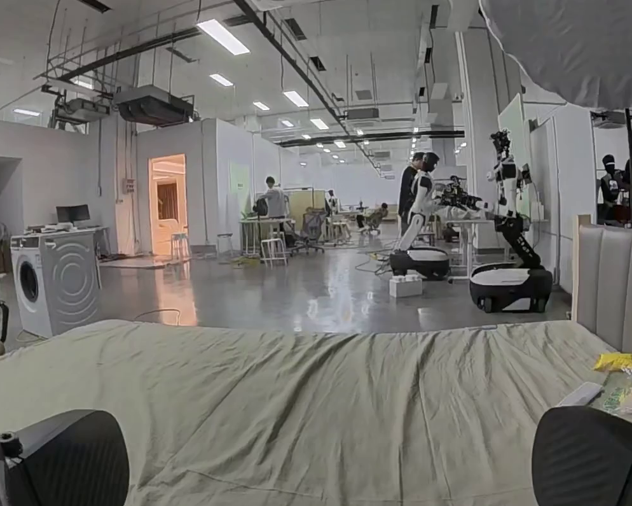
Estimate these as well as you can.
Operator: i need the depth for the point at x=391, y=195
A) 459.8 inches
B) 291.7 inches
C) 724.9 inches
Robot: B) 291.7 inches
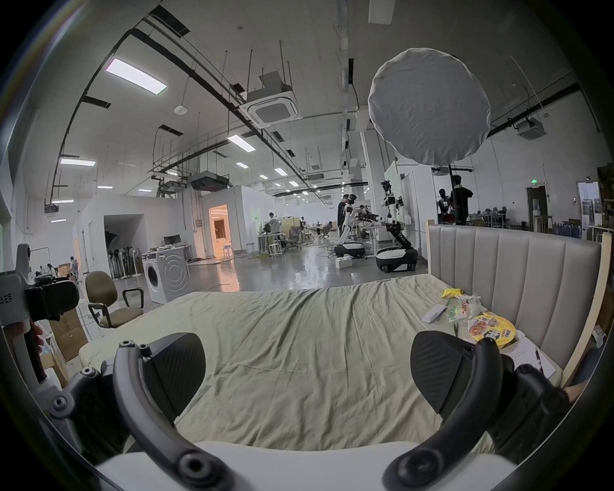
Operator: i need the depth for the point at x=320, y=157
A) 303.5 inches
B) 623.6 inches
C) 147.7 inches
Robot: A) 303.5 inches
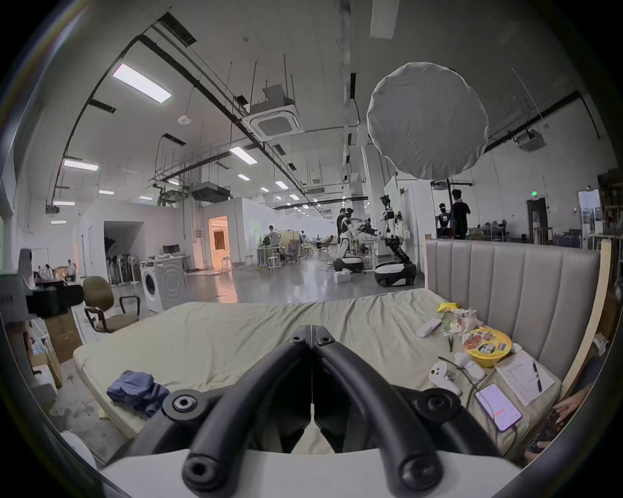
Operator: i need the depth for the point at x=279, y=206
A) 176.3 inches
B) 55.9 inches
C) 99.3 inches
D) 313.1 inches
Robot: D) 313.1 inches
